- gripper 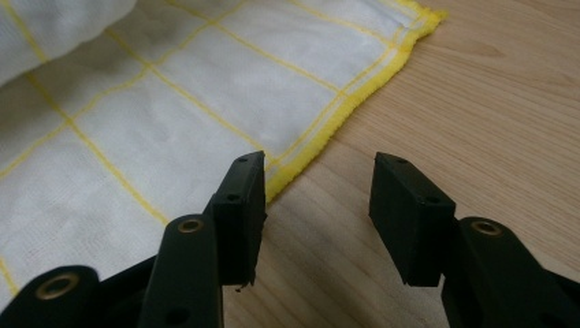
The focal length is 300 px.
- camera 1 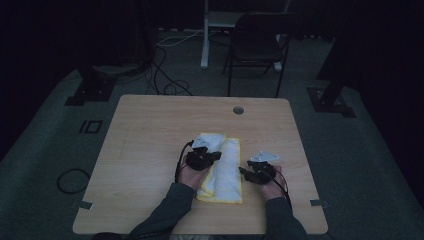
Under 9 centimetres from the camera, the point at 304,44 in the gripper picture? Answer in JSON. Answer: {"value": false}
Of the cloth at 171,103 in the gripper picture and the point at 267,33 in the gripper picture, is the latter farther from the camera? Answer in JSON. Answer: {"value": true}
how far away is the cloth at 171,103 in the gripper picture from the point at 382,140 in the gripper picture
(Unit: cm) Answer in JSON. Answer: {"value_cm": 10}
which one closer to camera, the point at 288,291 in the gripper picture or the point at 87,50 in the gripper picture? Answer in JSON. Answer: {"value": "point at 288,291 in the gripper picture"}
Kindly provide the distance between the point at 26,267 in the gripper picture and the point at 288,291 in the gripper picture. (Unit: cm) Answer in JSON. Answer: {"value_cm": 9}
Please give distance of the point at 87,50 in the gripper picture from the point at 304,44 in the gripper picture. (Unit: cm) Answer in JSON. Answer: {"value_cm": 12}
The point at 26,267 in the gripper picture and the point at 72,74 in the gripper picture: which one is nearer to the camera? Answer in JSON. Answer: {"value": "point at 26,267 in the gripper picture"}
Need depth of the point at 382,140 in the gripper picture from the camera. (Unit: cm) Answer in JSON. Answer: {"value_cm": 13}
